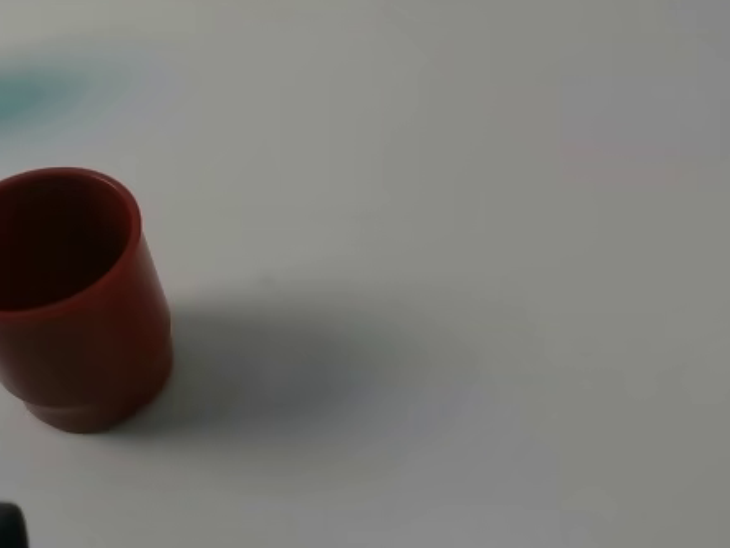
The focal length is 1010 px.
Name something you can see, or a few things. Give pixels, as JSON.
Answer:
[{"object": "red-brown cup", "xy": [58, 297]}]

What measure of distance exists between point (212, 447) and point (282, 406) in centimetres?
3.1

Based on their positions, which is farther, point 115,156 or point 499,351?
point 115,156

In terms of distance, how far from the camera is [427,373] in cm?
39.1

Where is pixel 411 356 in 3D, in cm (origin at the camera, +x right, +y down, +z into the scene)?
(1.8, 3.3, 39.7)

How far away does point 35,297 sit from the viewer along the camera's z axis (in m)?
0.378

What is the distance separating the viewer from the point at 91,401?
0.360 metres

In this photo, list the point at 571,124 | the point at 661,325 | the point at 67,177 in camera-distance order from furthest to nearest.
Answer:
1. the point at 571,124
2. the point at 661,325
3. the point at 67,177

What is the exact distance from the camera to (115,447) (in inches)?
14.72

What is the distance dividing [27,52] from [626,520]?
403mm

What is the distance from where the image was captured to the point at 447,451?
1.199 ft

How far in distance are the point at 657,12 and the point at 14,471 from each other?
0.403 metres

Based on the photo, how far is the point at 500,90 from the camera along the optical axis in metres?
0.516

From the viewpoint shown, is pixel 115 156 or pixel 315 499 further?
pixel 115 156

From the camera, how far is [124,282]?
1.082 feet

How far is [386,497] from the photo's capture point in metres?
0.353

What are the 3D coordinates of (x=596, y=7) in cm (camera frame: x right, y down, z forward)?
(12.7, -14.7, 56.0)

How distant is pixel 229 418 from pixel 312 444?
0.113 feet
